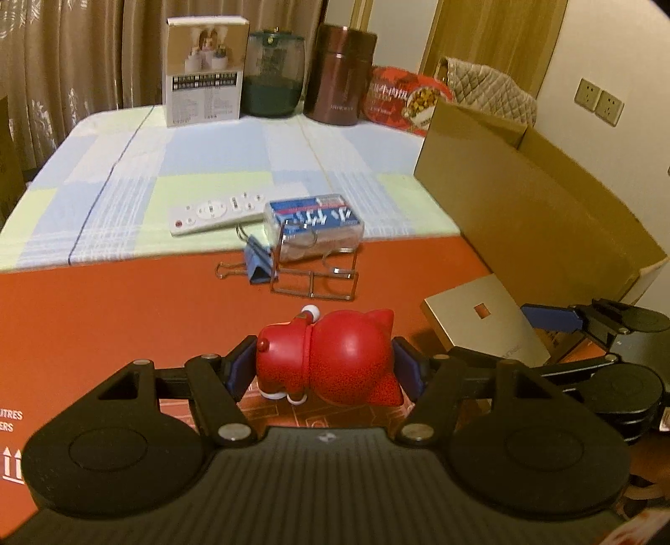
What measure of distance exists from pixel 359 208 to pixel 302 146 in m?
0.166

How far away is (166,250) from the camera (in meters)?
0.257

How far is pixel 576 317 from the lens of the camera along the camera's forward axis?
17.0cm

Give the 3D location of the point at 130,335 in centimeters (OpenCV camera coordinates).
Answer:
(-14.4, 5.1, 19.4)

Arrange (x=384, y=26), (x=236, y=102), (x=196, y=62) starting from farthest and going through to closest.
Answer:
(x=384, y=26)
(x=236, y=102)
(x=196, y=62)

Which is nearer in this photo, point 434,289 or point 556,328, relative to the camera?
point 556,328

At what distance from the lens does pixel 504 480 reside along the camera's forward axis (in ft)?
0.133

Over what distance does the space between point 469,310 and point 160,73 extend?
4.706ft

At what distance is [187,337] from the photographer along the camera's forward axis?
0.205 meters

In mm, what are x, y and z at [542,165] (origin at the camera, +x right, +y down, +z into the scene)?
(361, -168, 412)

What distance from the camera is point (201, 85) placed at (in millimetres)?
415

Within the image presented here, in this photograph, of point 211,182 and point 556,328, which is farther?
point 211,182

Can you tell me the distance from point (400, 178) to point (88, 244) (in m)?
0.407

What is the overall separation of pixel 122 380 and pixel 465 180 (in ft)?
1.242

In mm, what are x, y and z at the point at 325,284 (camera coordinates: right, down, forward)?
(-2, 16, 268)

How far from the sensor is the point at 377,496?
0.140 ft

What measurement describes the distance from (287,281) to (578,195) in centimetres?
44.5

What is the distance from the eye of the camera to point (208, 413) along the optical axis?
0.066m

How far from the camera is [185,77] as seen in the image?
392 mm

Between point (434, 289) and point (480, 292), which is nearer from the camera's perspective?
point (480, 292)

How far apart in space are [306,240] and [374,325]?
0.489 ft

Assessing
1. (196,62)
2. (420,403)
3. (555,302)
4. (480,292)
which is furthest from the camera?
(196,62)

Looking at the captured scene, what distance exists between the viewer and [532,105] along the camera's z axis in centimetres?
70.8
